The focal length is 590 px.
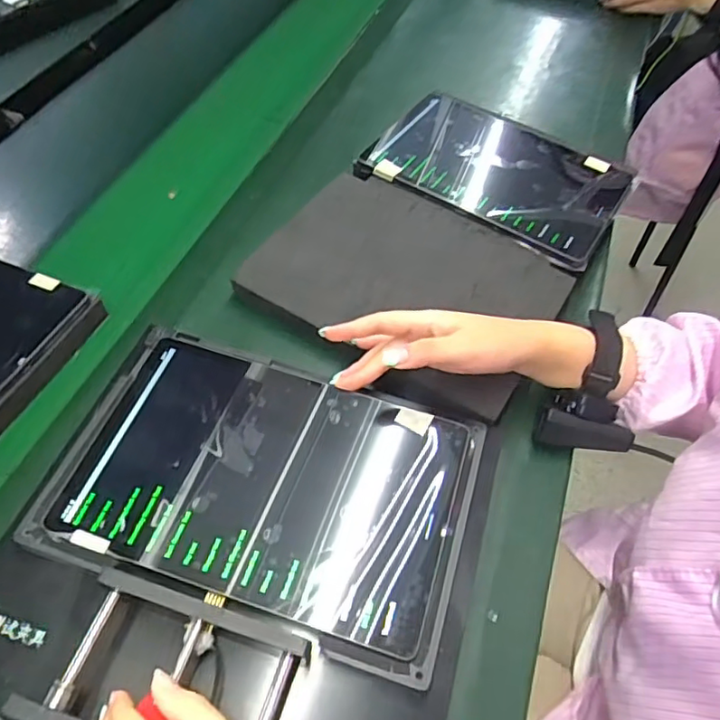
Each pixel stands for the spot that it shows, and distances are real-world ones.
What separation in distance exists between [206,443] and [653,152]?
110.2cm

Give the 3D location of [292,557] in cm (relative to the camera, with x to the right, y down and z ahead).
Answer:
(-4.4, 12.8, 38.5)

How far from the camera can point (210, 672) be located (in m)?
0.357

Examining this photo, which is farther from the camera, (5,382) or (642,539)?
(5,382)

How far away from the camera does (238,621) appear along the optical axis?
1.140 feet

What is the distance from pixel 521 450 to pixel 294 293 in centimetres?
23.4

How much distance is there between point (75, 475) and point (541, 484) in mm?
345

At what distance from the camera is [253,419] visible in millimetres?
440

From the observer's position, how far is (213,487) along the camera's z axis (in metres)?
0.407

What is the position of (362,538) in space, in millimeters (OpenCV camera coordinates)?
(2, 119, 396)

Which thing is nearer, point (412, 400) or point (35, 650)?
point (35, 650)

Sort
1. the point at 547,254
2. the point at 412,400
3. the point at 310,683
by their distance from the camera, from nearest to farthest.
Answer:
the point at 310,683 → the point at 412,400 → the point at 547,254

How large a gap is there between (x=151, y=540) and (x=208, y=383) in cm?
12.3

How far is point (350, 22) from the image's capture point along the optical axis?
136.4 cm

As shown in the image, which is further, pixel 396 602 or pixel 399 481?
pixel 399 481

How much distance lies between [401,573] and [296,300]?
25.0cm

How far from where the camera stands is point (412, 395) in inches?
18.63

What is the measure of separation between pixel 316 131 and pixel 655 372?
52.2cm

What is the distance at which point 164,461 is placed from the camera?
16.38 inches

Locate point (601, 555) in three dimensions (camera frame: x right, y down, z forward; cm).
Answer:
(23.2, 18.8, 57.0)

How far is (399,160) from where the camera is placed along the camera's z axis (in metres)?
0.640

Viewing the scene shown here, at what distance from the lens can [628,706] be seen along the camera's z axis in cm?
33.6

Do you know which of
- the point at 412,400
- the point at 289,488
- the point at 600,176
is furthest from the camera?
the point at 600,176
